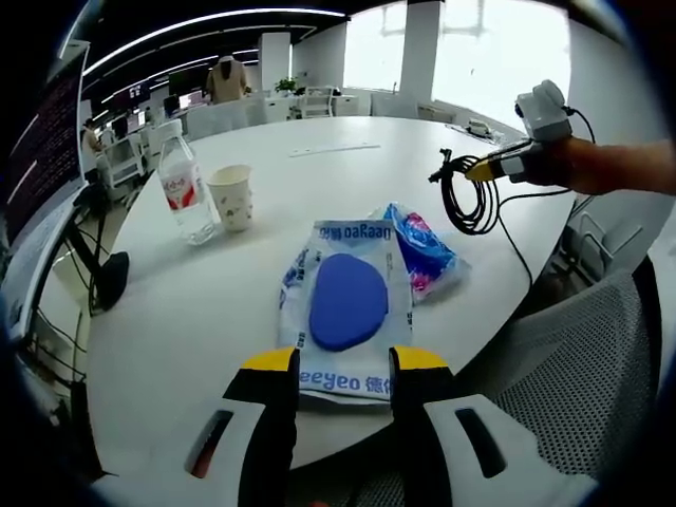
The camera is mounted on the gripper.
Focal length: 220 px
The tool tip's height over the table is 0.066 m.
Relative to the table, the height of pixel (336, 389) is 0.021 m.
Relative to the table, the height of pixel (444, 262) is 0.032 m.
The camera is 0.188 m above the table.
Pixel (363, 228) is 0.025 m above the table.
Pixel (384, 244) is 0.018 m above the table.
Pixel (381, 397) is 0.018 m above the table.
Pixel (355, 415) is 0.000 m above the table.
